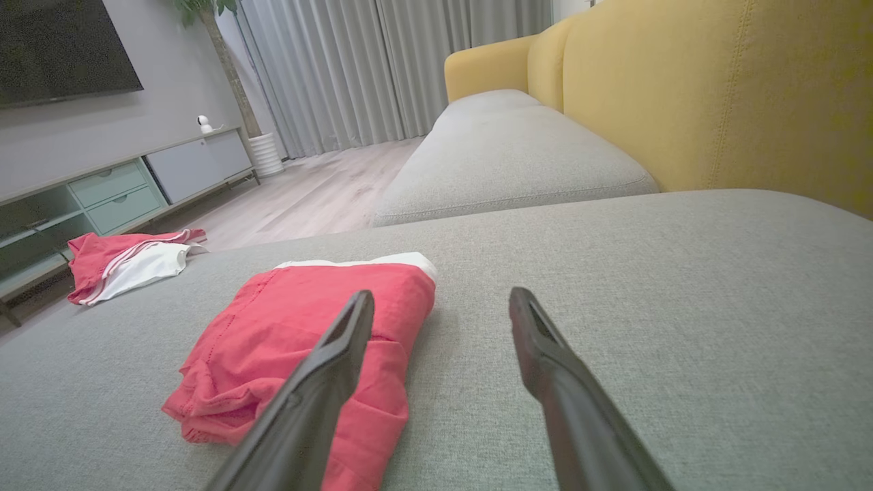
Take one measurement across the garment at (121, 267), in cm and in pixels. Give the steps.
Actual size ≈ 15.8 cm
Edge pixels: (72, 270), (184, 265)
Size in pixels = √((184 − 72)² + (270 − 265)²) = 112 px
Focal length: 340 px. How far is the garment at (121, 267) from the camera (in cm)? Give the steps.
Distance from the camera = focal length × actual size ÷ size in pixels = 340 × 15.8 ÷ 112 = 48.0 cm
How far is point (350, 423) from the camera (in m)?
0.167
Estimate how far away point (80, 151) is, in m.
1.910
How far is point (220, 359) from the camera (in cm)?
21.4
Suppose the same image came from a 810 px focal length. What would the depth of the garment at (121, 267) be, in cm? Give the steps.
Distance from the camera = focal length × actual size ÷ size in pixels = 810 × 15.8 ÷ 112 = 114.3 cm
